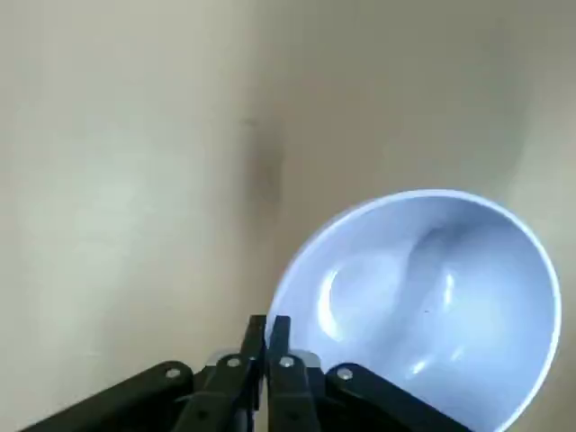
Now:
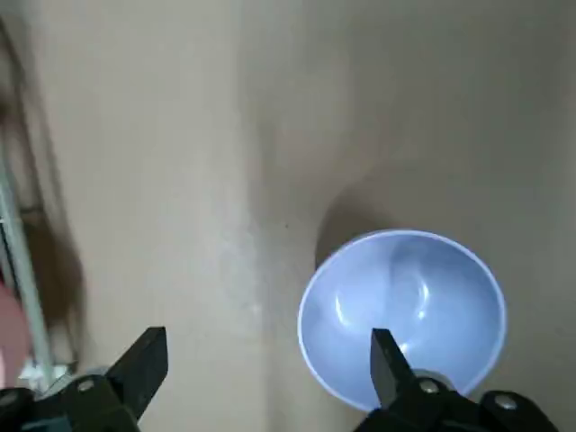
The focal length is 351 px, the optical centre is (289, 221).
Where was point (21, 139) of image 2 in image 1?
out of view
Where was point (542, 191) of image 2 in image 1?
[122, 158]
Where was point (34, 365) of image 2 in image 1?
out of view
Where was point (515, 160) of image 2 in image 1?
[90, 123]
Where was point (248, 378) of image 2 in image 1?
out of view
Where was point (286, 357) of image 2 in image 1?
out of view
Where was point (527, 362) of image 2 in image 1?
[137, 327]
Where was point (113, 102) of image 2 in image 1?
out of view
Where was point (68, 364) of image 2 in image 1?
out of view
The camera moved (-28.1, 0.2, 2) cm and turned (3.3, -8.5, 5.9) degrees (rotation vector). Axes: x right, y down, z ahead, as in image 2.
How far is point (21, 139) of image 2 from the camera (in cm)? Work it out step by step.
Same point in image 1: out of view, so can't triangulate
Depth by eye: about 28.1 cm
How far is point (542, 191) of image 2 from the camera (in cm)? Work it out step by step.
Same point in image 1: (122, 158)
Lens distortion: small
Without the rotation = (122, 158) rotated by (-3.3, 8.5, -5.9) degrees = (179, 195)
Disparity in x = 179 - 542 = -363 px
Pixels from centre = 179 - 289 = -110 px
Depth = (focal length * move right - pixels from centre * move ahead) / disparity = (351 * (-28.1) - (-110) * 2) / (-363) = (-9863.1 - (-220)) / (-363) = -9643.1 / (-363) = 26.6 cm
